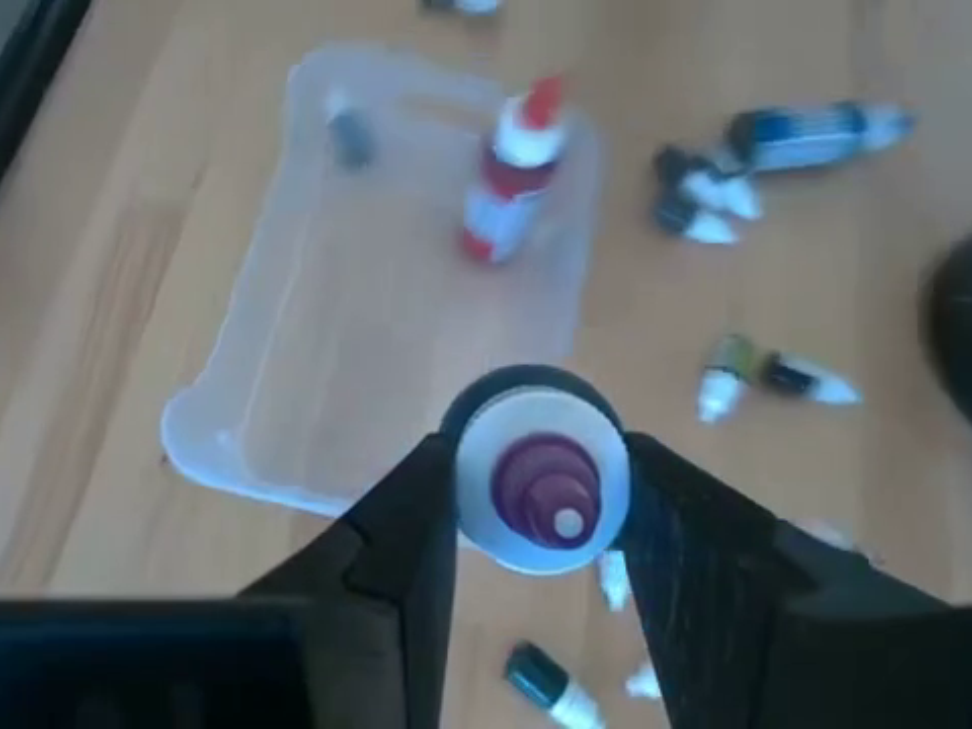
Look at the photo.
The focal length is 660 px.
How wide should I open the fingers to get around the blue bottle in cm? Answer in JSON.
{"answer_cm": 3.2}

